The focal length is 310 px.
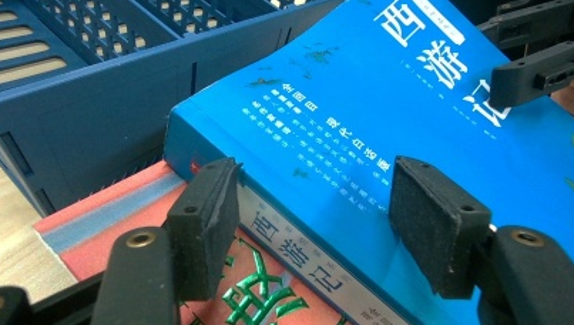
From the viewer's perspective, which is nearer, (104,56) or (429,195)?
(429,195)

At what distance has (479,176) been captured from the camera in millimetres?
131

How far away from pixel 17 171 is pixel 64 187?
0.025 metres

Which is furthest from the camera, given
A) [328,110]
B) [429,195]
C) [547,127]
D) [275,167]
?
[547,127]

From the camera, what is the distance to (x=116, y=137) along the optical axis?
14.7cm

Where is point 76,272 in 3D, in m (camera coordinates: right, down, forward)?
(-0.064, 0.033, 0.092)

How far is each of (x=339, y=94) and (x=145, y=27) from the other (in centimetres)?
11.4

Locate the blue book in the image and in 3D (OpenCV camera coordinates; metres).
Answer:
[381,111], at (0.041, -0.022, 0.134)

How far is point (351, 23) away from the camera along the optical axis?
0.540 ft

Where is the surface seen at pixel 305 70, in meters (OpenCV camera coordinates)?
(0.008, -0.040, 0.133)

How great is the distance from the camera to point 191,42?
0.145m

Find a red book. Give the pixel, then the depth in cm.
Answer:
(126, 210), 11.0 cm

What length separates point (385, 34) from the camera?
0.167 m

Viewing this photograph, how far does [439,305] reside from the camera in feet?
0.284

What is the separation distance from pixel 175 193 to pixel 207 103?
3.7 centimetres

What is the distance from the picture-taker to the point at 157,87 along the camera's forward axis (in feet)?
0.481

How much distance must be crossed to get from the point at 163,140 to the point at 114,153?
0.096 ft

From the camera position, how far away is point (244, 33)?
172 millimetres

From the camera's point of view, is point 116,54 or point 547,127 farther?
point 116,54
